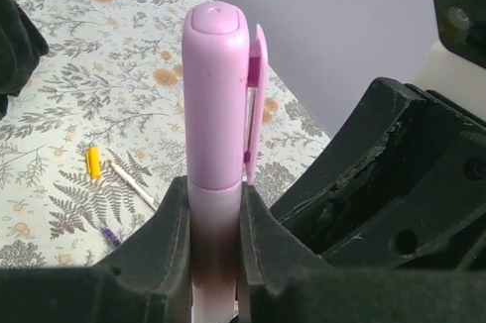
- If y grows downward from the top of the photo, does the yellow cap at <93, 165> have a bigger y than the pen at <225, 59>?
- yes
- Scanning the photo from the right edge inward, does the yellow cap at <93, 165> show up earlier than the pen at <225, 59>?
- no
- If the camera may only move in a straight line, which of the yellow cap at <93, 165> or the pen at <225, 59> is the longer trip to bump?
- the yellow cap
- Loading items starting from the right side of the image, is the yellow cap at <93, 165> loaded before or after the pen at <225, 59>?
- after
